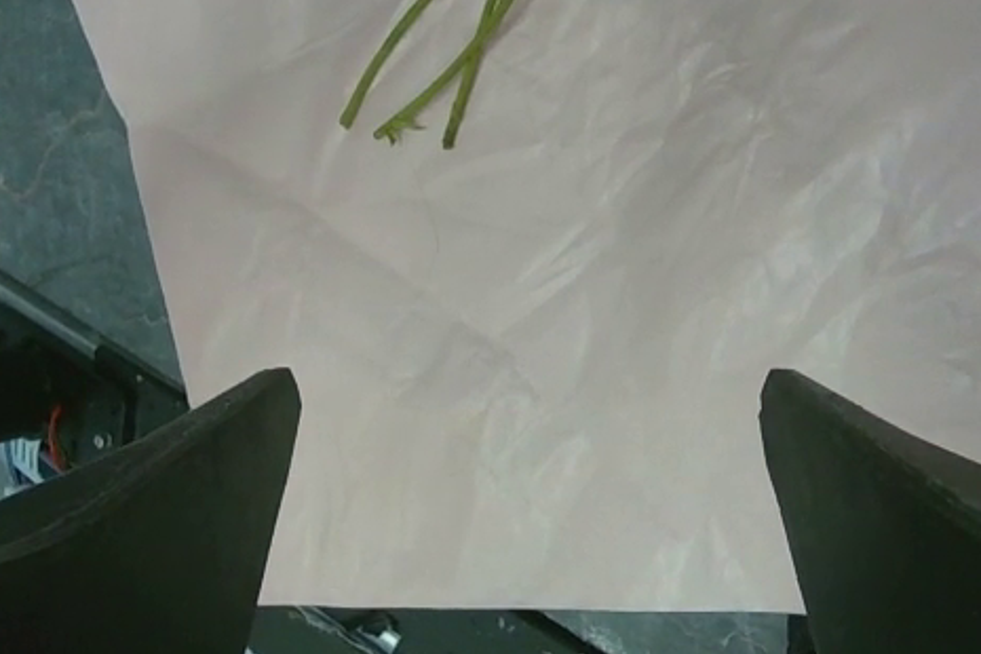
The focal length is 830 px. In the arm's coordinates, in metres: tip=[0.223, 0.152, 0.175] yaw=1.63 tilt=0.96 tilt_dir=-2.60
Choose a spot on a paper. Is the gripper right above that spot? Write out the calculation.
Paper: pixel (844, 104)
Going straight down, the gripper lands at: (788, 312)
Offset right in the image ≈ 0.021 m
Offset up in the image ≈ 0.069 m
Image right, in the arm's axes = (cos(yaw), sin(yaw)) = (cos(1.63), sin(1.63)) = (-0.059, 0.998)
Image up, in the arm's axes = (-sin(yaw), cos(yaw)) = (-0.998, -0.059)
Move = offset right × image right + offset up × image up = 0.021 × (-0.059, 0.998) + 0.069 × (-0.998, -0.059) = (-0.070, 0.017) m
Goal = tip + move = (0.223, 0.152) + (-0.070, 0.017) = (0.153, 0.169) m
Distance to move = √((-0.070)² + 0.017²) = 0.072 m
Lined up (within 0.02 m)? 0.072 ≥ 0.02, so no
